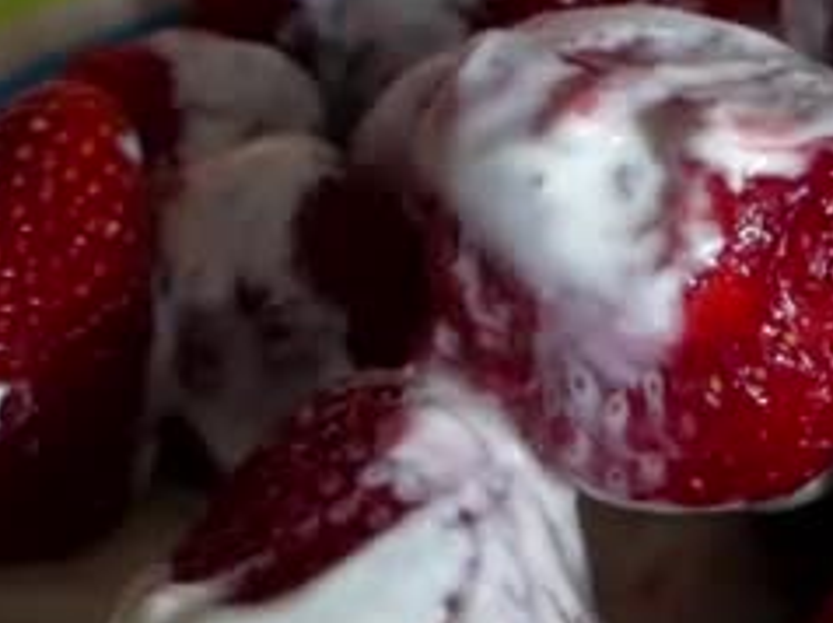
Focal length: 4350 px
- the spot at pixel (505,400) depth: 11.1 inches
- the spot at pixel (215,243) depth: 12.2 inches
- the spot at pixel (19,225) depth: 11.8 inches
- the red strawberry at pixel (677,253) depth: 10.8 inches
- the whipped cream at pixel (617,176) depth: 11.0 inches
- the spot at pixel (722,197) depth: 10.9 inches
